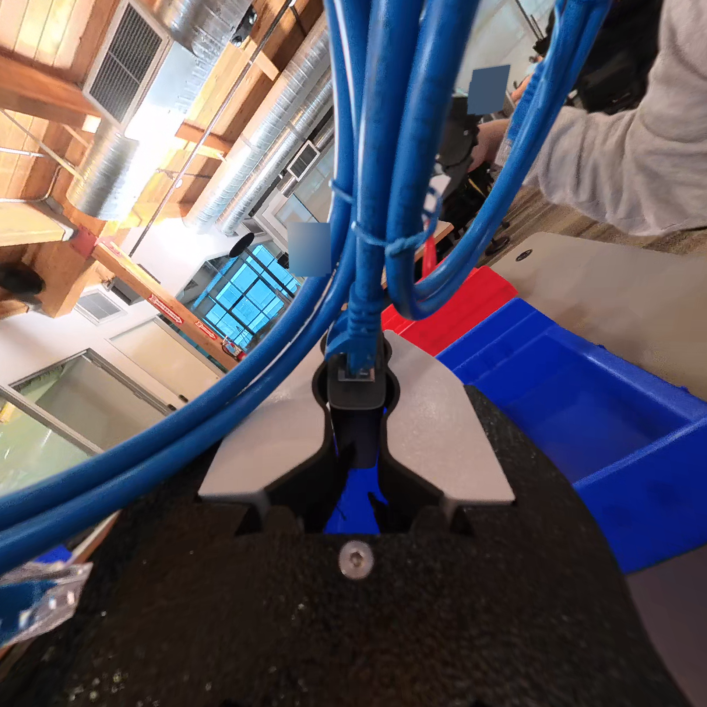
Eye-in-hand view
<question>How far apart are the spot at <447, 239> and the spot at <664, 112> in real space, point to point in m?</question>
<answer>1.62 metres</answer>
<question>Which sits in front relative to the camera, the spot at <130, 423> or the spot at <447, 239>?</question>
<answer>The spot at <447, 239></answer>
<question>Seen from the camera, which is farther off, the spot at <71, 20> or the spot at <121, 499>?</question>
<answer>The spot at <71, 20></answer>
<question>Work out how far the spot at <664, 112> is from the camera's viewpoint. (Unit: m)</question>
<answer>0.28 metres</answer>
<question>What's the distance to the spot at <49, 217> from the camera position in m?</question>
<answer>2.98 metres</answer>
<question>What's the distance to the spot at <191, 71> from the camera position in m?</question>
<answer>2.07 metres</answer>
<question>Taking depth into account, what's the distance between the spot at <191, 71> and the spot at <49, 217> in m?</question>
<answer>2.20 metres</answer>
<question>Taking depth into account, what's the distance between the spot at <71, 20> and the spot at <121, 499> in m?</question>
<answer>3.75 metres</answer>
